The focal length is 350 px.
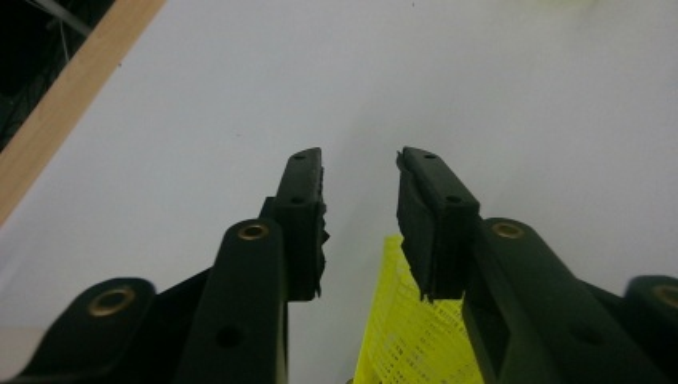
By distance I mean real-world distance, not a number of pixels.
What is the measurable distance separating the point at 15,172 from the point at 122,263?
166 millimetres

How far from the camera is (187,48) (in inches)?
9.37

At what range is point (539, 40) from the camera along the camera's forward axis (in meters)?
0.162

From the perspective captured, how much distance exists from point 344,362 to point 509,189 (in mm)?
102

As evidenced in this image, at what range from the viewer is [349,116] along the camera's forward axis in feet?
0.599

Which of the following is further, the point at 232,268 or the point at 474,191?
the point at 474,191

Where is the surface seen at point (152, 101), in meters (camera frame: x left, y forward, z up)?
(0.127, 0.235, 0.062)

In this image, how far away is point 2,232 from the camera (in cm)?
24.5

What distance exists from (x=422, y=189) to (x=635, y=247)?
9.8cm

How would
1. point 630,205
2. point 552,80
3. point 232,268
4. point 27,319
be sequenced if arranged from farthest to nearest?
point 27,319 > point 552,80 > point 630,205 > point 232,268

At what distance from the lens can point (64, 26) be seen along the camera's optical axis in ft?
4.275

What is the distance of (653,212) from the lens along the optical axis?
0.426 feet

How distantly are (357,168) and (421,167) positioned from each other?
0.078m

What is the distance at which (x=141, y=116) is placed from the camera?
0.234m

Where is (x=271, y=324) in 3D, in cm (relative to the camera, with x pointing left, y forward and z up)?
(1.1, 5.5, -2.1)

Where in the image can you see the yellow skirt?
[403,336]

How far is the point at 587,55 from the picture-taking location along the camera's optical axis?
0.153 meters
